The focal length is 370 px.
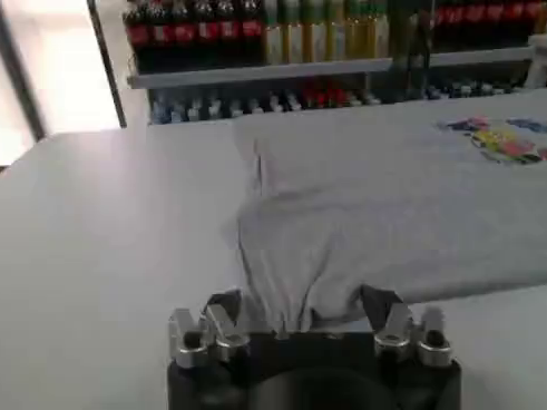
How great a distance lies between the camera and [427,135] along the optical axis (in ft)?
1.48

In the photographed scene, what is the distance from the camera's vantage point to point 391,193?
33.2cm

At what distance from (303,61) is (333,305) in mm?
1181

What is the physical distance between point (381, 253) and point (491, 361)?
9.5 centimetres

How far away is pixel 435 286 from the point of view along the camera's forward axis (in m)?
0.23

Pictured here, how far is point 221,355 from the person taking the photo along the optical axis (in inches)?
5.27

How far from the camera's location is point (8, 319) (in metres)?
0.23

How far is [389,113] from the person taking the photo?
1.737 feet

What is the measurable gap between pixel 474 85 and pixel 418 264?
1411 mm

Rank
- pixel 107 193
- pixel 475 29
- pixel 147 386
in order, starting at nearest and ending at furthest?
pixel 147 386 → pixel 107 193 → pixel 475 29

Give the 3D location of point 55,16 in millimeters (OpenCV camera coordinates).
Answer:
(-969, -838, 1645)

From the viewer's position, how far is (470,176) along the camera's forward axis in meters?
0.35

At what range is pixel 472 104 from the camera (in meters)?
0.55

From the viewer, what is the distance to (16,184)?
0.39 metres

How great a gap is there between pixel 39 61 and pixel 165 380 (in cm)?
201.1

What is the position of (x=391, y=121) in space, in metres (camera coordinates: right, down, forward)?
(0.160, -0.113, 0.497)

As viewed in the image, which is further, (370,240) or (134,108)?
(134,108)

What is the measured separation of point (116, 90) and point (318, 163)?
963 mm

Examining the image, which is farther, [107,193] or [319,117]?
[319,117]

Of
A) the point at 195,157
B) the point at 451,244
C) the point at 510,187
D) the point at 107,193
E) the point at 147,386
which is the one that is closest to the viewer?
the point at 147,386

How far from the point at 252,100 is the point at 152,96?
0.44 m

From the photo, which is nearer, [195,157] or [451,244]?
[451,244]

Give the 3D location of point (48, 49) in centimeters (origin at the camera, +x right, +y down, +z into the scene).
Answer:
(-103.7, -71.6, 170.8)
